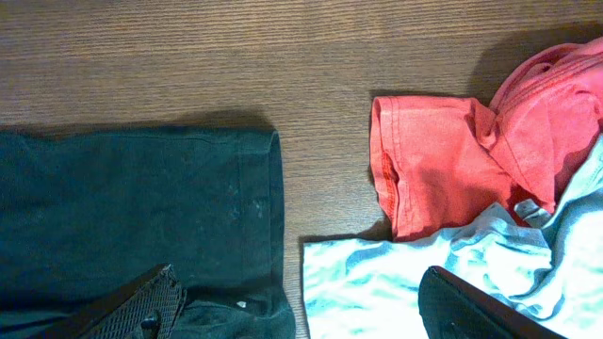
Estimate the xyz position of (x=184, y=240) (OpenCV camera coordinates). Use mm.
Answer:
(-92, 58, 245)

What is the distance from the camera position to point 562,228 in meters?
0.23

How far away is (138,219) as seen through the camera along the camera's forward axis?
0.784 feet

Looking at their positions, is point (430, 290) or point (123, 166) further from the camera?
point (123, 166)

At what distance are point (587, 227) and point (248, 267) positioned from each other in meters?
0.27

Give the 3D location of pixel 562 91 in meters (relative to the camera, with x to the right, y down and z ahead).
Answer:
(0.193, -0.056, 0.221)

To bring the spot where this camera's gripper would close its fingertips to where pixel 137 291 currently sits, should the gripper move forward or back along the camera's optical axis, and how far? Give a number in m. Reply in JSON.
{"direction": "back", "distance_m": 0.022}

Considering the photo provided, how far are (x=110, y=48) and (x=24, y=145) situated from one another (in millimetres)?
97

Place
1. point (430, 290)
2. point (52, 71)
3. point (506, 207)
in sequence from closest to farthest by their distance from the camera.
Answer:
point (430, 290) < point (52, 71) < point (506, 207)

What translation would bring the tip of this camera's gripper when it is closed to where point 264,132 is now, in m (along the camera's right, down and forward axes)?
(-0.026, -0.062, 0.138)

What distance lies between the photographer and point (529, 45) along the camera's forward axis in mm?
245

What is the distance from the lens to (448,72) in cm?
24.3

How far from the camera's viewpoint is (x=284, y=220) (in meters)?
0.25

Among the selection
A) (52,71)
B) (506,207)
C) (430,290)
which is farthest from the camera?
(506,207)

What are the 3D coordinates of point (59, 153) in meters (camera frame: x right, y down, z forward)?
(-0.179, -0.011, 0.227)

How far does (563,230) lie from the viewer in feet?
0.76

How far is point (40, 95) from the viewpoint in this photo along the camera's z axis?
22.3 centimetres

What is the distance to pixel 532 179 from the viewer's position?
0.762 feet

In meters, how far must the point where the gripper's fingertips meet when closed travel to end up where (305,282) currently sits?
0.17

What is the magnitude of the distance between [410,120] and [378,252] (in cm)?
11.0

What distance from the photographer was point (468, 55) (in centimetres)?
24.3

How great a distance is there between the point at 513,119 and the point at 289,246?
7.70 inches

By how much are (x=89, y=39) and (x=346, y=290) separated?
27.8 centimetres

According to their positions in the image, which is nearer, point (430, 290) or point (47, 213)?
point (430, 290)

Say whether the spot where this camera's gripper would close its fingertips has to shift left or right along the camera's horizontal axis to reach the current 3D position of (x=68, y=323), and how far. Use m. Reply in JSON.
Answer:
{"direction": "left", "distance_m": 0.044}

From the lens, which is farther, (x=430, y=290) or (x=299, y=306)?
(x=299, y=306)

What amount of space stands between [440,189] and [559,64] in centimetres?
12.4
